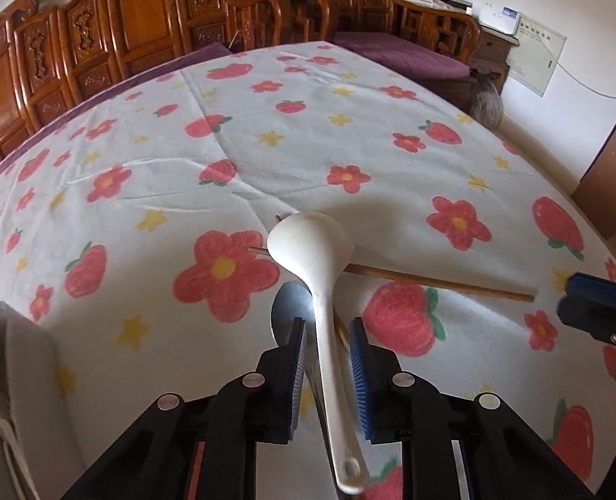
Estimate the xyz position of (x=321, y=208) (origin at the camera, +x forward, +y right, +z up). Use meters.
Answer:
(0.208, 0.010, 0.031)

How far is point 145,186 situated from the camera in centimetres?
22.7

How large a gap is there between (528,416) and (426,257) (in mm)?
135

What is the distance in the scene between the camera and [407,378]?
76 mm

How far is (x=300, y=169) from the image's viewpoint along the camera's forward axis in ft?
0.768

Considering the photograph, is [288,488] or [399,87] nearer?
[288,488]

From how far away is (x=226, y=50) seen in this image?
0.779 metres

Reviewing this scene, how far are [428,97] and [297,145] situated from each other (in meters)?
0.242

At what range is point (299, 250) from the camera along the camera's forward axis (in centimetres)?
16.0

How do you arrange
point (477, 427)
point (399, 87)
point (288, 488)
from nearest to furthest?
point (477, 427), point (288, 488), point (399, 87)

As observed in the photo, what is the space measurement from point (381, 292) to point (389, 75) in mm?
396

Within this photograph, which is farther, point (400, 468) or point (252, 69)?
point (252, 69)

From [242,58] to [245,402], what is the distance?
0.554 metres

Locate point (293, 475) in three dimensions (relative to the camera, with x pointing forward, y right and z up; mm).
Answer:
(109, -10, -113)

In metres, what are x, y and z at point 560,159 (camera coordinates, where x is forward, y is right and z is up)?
(1.025, 1.377, 0.519)

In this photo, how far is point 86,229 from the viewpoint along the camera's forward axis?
7.85 inches

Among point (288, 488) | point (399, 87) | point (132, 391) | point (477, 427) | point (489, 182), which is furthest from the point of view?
point (399, 87)

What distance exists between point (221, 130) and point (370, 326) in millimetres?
245

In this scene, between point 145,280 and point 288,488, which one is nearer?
point 288,488

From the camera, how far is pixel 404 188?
0.223 meters

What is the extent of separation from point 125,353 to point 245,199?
143 mm

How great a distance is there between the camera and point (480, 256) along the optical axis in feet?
0.604

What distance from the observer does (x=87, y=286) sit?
16.7cm
